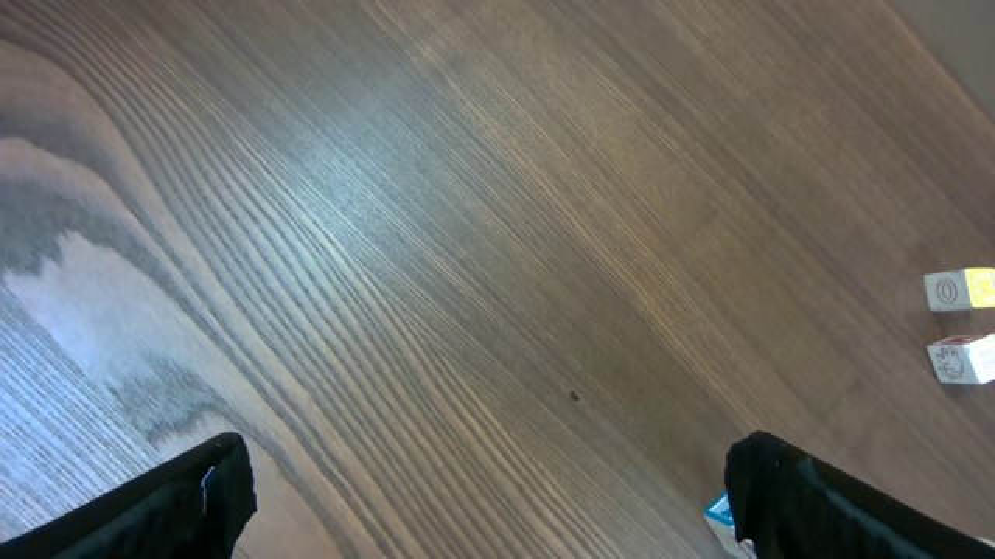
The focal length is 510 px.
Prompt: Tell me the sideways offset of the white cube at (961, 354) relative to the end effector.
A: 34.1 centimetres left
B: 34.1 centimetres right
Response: B: 34.1 centimetres right

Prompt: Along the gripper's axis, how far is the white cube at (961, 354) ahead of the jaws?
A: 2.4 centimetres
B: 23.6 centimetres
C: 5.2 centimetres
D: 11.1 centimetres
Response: B: 23.6 centimetres

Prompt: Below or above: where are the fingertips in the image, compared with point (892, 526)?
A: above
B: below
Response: A: above

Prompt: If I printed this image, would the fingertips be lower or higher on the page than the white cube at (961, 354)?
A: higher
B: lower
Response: B: lower

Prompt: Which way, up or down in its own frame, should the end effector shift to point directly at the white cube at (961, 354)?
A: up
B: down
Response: B: down

